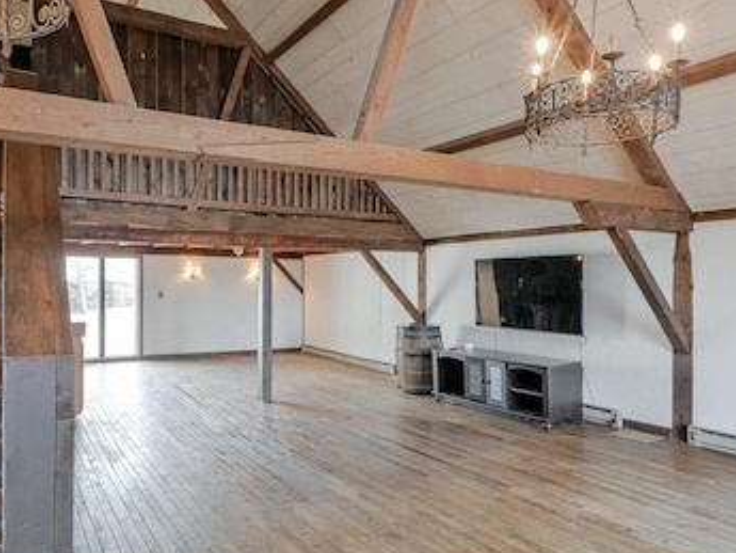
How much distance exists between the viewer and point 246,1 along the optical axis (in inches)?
251

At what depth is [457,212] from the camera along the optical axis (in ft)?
24.3

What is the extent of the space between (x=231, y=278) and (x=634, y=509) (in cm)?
882

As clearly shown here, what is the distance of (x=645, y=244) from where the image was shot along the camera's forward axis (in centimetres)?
614

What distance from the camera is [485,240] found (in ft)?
25.5

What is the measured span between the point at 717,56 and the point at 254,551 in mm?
4320

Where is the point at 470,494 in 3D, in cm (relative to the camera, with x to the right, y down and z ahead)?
(72, 158, 424)

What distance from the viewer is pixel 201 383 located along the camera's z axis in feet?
26.9

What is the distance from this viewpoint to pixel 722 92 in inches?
168

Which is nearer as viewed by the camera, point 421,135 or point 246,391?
point 421,135

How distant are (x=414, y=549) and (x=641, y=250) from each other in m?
4.21

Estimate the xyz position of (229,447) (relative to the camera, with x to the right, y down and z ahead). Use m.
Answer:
(-1.30, 1.57, 5.15)

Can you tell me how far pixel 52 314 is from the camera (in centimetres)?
299

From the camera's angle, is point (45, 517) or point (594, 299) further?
point (594, 299)

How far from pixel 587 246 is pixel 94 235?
556cm

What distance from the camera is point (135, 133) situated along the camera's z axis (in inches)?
107

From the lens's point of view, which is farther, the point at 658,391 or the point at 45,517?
the point at 658,391

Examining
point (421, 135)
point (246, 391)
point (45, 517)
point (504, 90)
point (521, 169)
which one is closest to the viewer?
point (45, 517)

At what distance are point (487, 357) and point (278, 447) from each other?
283cm

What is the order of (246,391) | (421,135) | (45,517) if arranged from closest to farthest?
(45,517) → (421,135) → (246,391)

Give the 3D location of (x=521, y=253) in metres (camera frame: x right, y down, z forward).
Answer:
(1.87, -0.29, 7.34)

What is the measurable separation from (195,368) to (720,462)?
290 inches

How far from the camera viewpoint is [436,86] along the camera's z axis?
18.5 ft
